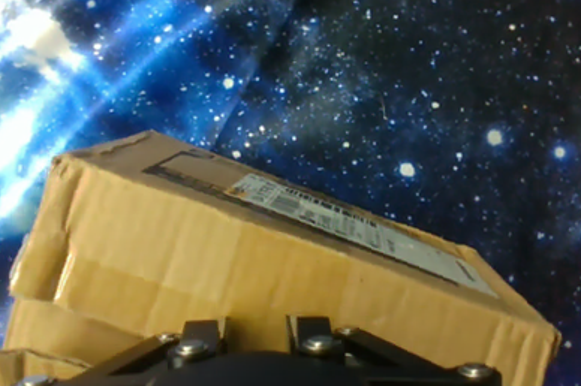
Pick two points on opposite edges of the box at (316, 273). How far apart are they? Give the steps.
True size ≈ 22.5 cm
Endpoints: (13, 271), (500, 275)
Apparent size = √((500 - 13)² + (275 - 271)²) = 487 px
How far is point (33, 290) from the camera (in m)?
0.27
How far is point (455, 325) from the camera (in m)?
0.26
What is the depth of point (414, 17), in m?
0.39
